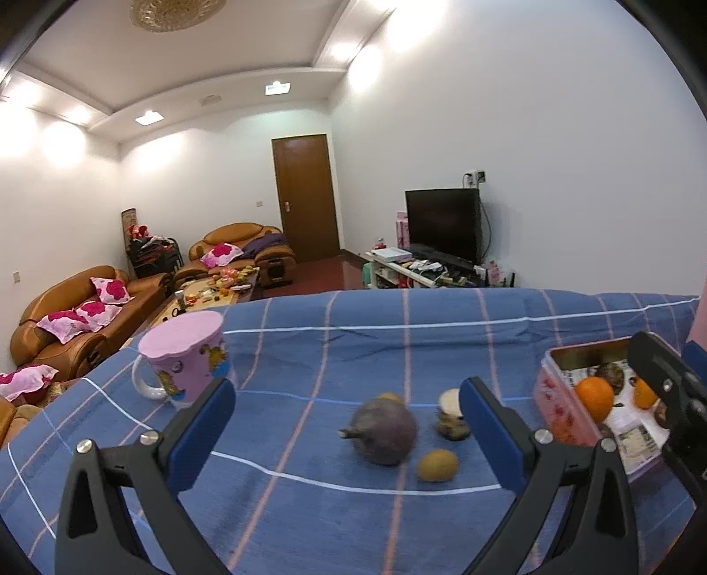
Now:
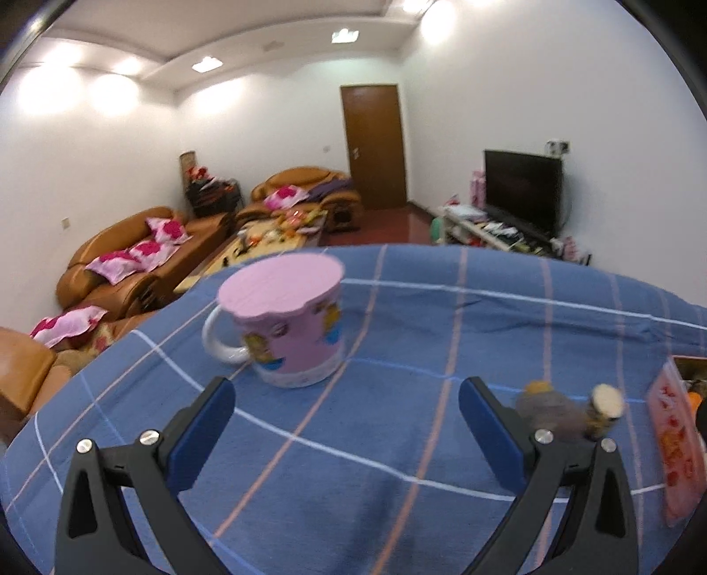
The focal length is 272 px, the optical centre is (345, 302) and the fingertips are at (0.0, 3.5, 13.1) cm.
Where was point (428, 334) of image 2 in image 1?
[301, 366]
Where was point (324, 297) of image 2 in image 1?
[206, 341]
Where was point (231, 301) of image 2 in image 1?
[145, 348]
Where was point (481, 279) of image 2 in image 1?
[343, 317]
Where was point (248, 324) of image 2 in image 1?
[156, 364]
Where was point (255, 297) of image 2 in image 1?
[161, 345]
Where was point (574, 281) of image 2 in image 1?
[435, 305]
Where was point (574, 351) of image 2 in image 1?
[437, 364]
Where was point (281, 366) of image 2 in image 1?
[184, 396]
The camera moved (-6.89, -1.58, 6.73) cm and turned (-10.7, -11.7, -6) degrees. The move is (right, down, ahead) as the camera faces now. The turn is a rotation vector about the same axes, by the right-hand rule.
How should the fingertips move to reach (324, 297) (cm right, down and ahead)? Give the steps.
Match in image 1: (206, 341)
Lens distortion: too large to triangulate
Estimated depth ≈ 18.5 cm
Right of the camera = (x - centre x) · depth / focal length = (324 - 345) · 18.5 / 272 = -1.4 cm
Down from the camera = (y - centre y) · depth / focal length = (297 - 302) · 18.5 / 272 = -0.3 cm
From the fingertips = (right, down, depth) - fingertips = (-1.4, -0.3, 18.5) - (0.0, 3.5, 13.1) = (-1.4, -3.8, 5.4) cm
Between the fingers? no
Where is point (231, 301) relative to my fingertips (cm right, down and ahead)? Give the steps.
Match in image 1: (145, 348)
Lens distortion: too large to triangulate
Estimated depth ≈ 18.8 cm
Right of the camera ≈ -8.4 cm
Down from the camera ≈ -0.1 cm
From the fingertips = (right, down, depth) - fingertips = (-8.4, -0.1, 18.8) - (0.0, 3.5, 13.1) = (-8.4, -3.6, 5.7) cm
Between the fingers? no
